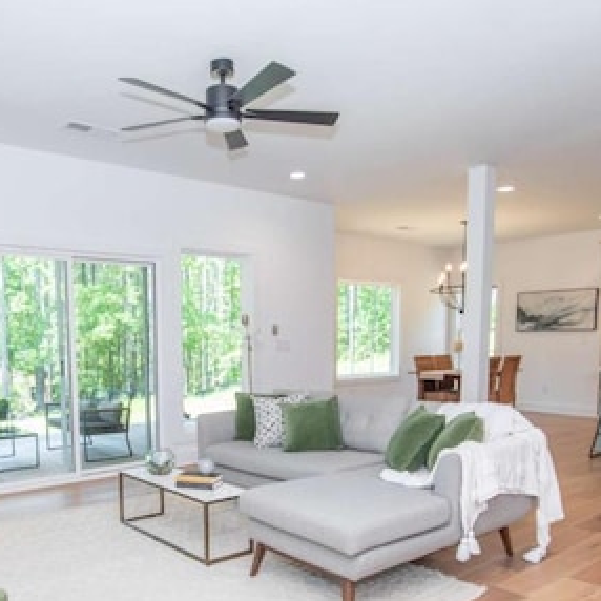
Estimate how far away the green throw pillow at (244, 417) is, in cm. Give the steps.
Edges: (245, 392), (245, 441)
Actual size ≈ 37.4 cm
Size in the image = 441 − 392 = 49 px
Focal length ≈ 600 px
Distance from the camera = focal length × actual size / size in the image = 600 × 37.4 / 49 = 458.0 cm
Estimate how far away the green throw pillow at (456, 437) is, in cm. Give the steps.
Edges: (427, 454), (484, 423)
Actual size ≈ 34.0 cm
Size in the image = √((484 − 427)² + (454 − 423)²) = 65 px
Distance from the camera = focal length × actual size / size in the image = 600 × 34.0 / 65 = 313.8 cm
